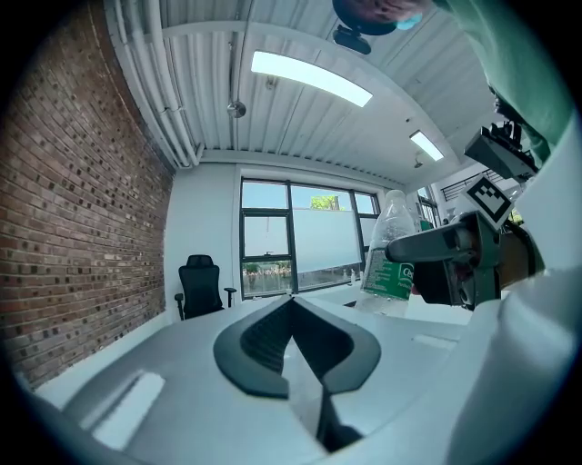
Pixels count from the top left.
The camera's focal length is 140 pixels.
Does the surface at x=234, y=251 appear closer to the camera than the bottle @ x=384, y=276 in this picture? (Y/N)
N

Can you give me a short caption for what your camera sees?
A wide fisheye view of a gripper over a pale table, with a plastic bottle held off to the right.

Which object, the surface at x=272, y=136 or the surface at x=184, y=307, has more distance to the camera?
The surface at x=272, y=136

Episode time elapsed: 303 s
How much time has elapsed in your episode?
303 seconds

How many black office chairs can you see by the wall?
Just one.

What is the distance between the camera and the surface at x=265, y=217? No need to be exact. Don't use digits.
Two hundred forty-three centimetres

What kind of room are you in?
I'm in a bright, office-like room with a brick wall and large windows.

